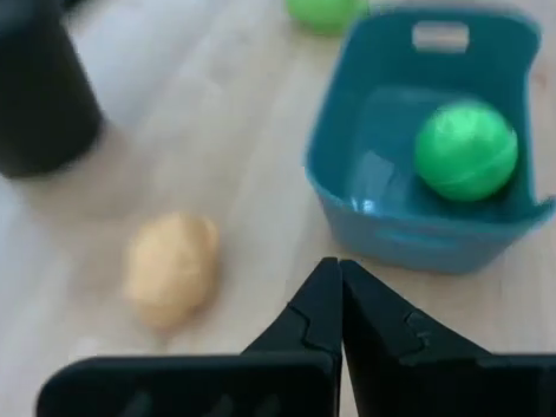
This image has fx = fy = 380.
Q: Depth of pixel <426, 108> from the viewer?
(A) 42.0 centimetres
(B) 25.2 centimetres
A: B
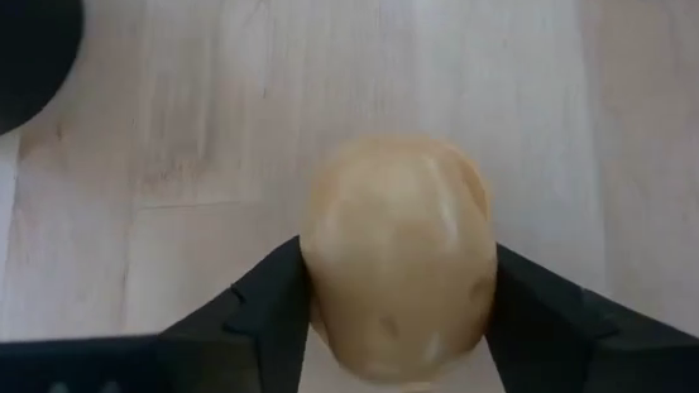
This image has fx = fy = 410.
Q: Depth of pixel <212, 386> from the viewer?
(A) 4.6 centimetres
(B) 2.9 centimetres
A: A
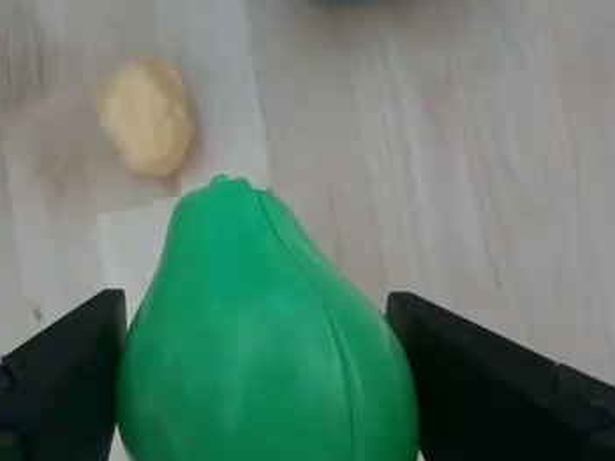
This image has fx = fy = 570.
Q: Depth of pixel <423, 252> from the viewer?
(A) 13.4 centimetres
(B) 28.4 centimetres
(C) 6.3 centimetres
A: B
